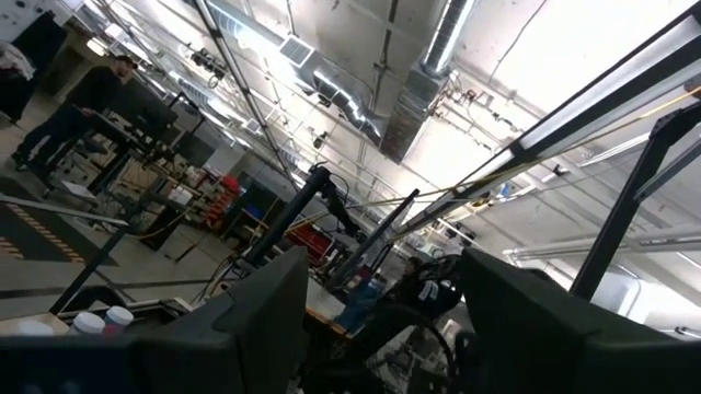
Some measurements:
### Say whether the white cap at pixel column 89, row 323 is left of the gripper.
yes

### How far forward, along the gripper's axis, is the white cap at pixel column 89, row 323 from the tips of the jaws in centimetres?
18.3 cm

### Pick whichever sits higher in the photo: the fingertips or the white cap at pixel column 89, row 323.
the fingertips

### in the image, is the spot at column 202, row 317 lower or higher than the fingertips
lower

